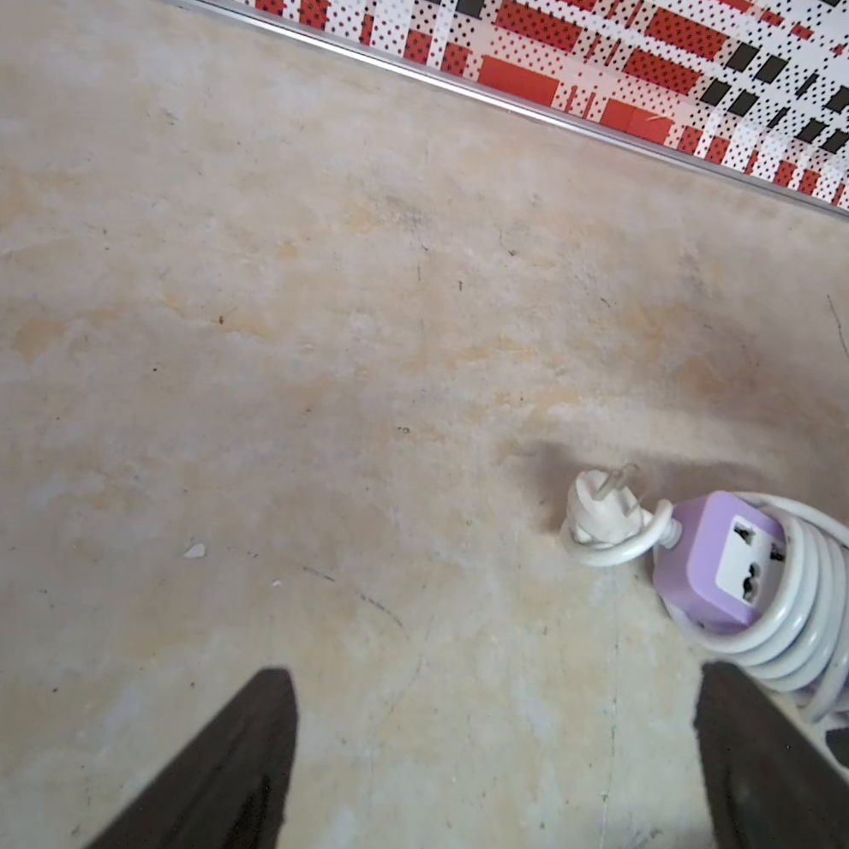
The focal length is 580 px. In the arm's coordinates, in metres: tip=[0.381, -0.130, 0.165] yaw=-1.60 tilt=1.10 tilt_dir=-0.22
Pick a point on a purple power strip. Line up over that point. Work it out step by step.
Purple power strip: pixel (717, 576)
Where the gripper would land: (347, 747)
Error right in the image ≈ 0.148 m
Error up in the image ≈ 0.062 m
Image right, in the arm's axes = (cos(yaw), sin(yaw)) = (cos(-1.60), sin(-1.60)) = (-0.029, -1.000)
Image up, in the arm's axes = (-sin(yaw), cos(yaw)) = (1.000, -0.029)
Move = error right × image right + error up × image up = 0.148 × (-0.029, -1.000) + 0.062 × (1.000, -0.029) = (0.058, -0.150) m
Target = tip + move = (0.381, -0.130) + (0.058, -0.150) = (0.439, -0.280) m
Distance to move = √(0.058² + (-0.150)²) = 0.161 m
Lined up before moving (within 0.02 m)? 0.161 ≥ 0.02, so no
